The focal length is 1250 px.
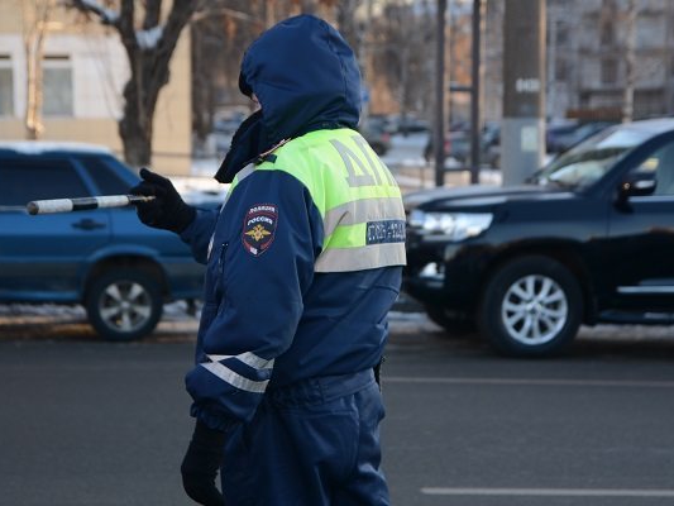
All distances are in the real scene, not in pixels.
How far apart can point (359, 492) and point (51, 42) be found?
101ft

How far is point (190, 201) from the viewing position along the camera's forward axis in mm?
10523

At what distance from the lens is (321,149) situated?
10.2 feet

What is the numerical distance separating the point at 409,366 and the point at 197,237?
589 cm

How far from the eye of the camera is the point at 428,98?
258ft

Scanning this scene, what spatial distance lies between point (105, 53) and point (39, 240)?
21806 millimetres

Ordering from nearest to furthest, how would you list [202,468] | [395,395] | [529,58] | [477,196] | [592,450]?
[202,468] < [592,450] < [395,395] < [477,196] < [529,58]

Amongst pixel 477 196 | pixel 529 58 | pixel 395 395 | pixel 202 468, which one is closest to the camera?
pixel 202 468

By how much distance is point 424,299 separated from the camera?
9.89 meters

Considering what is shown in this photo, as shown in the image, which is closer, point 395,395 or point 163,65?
point 395,395

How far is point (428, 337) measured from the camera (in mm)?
11180

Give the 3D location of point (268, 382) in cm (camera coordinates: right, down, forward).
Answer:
(-17, 32, 306)

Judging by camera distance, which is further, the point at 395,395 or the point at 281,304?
the point at 395,395

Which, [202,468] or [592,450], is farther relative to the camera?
[592,450]

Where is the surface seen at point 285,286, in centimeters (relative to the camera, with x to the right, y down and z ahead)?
(-12, 8, 291)

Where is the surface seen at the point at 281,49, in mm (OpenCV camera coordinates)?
(-137, -500, 3080)

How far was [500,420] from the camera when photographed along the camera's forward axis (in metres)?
7.54

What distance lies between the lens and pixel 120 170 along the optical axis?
10.4 metres

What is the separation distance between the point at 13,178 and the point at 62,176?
400 millimetres

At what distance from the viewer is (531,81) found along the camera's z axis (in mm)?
12868

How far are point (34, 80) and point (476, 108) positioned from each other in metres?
17.4

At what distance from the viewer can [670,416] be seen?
7.75 metres

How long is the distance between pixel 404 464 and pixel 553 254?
12.7 feet
